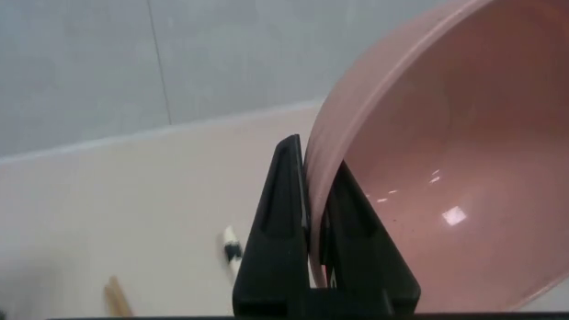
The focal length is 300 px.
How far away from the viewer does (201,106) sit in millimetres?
634

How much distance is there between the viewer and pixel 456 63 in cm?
12.5

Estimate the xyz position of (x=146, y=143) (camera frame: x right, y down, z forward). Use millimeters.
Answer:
(-275, -32, 595)

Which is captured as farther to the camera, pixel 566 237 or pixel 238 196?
pixel 238 196

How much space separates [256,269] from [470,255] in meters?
0.129

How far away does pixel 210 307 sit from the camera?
352mm

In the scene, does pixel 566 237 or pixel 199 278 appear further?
pixel 199 278

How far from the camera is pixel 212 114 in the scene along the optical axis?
66.0 cm

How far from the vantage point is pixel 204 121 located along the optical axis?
0.662 meters

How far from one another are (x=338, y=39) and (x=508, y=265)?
2.086ft

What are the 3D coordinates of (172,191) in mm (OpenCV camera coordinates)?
(-186, 53, 496)

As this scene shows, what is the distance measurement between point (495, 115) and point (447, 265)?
0.076 metres

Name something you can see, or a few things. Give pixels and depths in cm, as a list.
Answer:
- bowl (460, 149): 15.1 cm

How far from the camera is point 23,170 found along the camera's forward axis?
49.4cm

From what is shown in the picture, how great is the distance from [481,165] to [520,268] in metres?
0.051

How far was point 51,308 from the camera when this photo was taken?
33.0cm

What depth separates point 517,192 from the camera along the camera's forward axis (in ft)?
0.483
